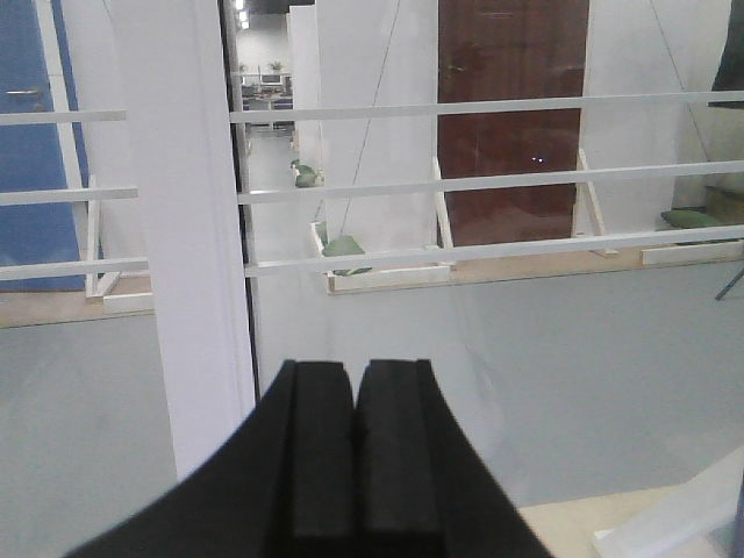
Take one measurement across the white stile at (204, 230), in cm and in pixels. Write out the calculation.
True size ≈ 7.8 cm
Opposite edges: (145, 239), (239, 225)
Apparent size = √((239 - 145)² + (239 - 225)²) = 95 px
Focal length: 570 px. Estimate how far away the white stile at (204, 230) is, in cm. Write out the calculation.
Depth = focal length × true size / apparent size = 570 × 7.8 / 95 = 46.8 cm
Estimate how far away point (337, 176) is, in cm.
53.1
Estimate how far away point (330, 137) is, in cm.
52.1
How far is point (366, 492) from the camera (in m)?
0.077
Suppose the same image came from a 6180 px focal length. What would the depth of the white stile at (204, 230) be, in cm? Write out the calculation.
Depth = focal length × true size / apparent size = 6180 × 7.8 / 95 = 507.4 cm
